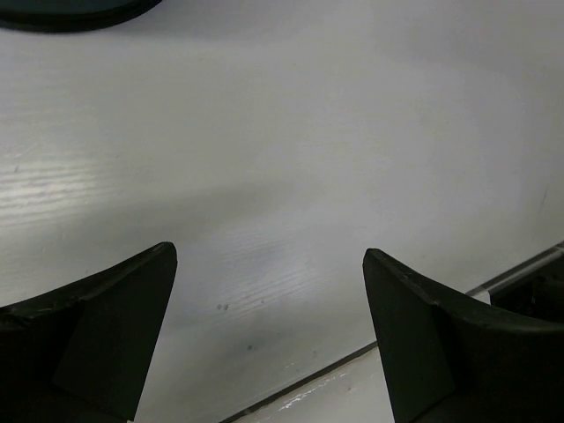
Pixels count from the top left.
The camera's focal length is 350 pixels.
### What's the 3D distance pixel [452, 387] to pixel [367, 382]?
27.4 centimetres.

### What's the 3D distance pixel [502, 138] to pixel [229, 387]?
42.4 centimetres.

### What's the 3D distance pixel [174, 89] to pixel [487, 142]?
36.9 centimetres.

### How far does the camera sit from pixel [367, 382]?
31.5 centimetres.

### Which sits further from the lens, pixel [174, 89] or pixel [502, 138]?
Pixel [502, 138].

